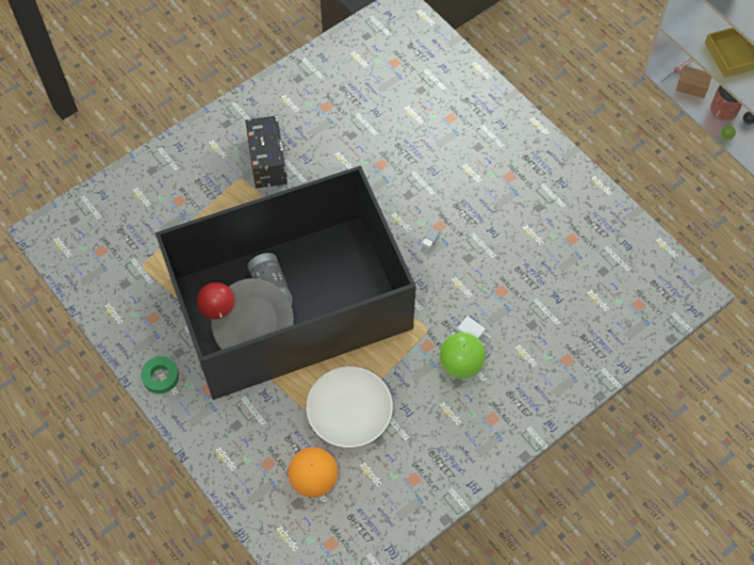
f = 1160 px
Can you measure the charger at [472, 329] to the box at [266, 152], in m? Answer: 0.52
How much distance lies between the plug at [431, 237] and the surface at [311, 358], point to point, in m? Answer: 0.33
Estimate the camera's range to the plug at [431, 237]. Report lengths in m. Answer: 2.18
Of the surface at [49, 345] and the box at [266, 152], which has the smaller depth? Answer: box at [266, 152]
distance from the surface at [99, 284] to the surface at [269, 181], in m? Answer: 0.37
